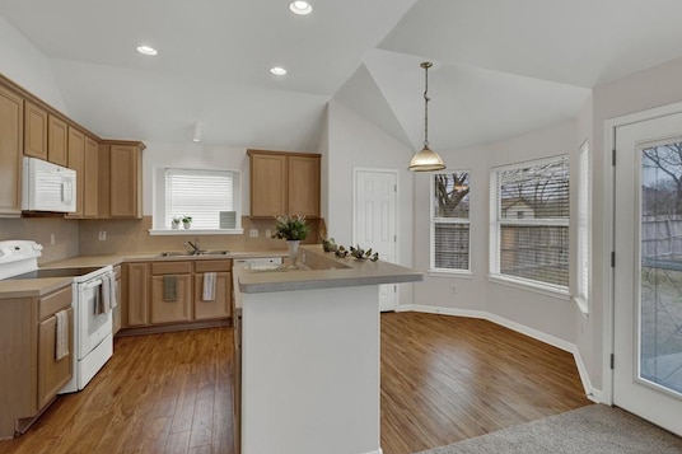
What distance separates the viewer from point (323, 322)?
1.96 metres

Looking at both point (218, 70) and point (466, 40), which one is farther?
point (218, 70)

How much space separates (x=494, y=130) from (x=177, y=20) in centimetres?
354

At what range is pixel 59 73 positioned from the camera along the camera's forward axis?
12.7ft

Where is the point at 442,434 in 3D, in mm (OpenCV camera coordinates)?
(671, 1353, 2325)

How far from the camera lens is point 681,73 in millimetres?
2093

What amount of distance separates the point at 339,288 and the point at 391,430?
1162 millimetres

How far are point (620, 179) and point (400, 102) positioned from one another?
102 inches

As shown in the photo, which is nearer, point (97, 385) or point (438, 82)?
point (97, 385)

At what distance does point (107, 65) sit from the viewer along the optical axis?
12.6 feet

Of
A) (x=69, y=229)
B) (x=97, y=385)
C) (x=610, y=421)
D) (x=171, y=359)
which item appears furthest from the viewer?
(x=69, y=229)

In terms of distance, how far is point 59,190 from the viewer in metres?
3.50

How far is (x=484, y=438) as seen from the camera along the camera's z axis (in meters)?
2.26

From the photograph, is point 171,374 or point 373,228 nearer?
point 171,374

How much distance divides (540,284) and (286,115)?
3.90 meters

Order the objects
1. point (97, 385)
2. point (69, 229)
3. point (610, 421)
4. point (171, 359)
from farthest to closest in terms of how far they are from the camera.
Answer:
point (69, 229) > point (171, 359) > point (97, 385) > point (610, 421)

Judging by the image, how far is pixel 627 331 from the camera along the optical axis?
2458mm

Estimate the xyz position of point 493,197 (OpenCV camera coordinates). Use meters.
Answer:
(2.07, -0.40, 4.68)

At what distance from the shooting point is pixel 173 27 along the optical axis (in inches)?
116

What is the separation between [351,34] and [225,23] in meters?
1.00

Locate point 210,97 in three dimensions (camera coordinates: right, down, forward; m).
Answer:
(-1.58, -1.60, 4.48)

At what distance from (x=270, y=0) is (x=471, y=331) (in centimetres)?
403

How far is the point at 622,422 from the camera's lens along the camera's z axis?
7.68ft
